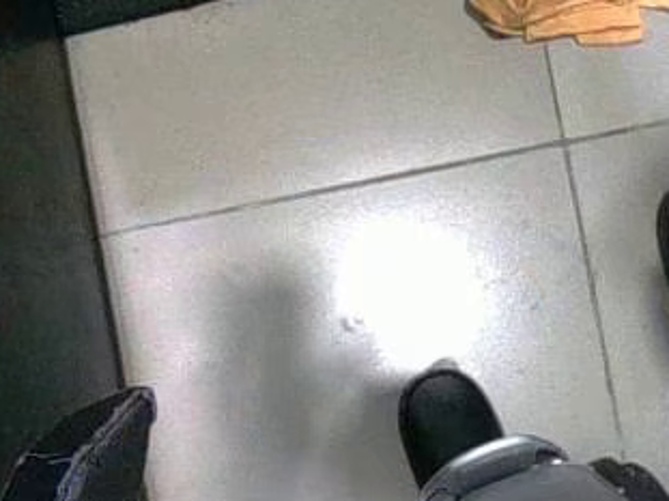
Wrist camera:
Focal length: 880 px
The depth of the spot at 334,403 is 24.8 in.
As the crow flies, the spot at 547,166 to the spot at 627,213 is 2.6 in.
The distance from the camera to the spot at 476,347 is 24.9 in.
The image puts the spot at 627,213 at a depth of 25.0 in.
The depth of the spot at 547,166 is 25.1 in.
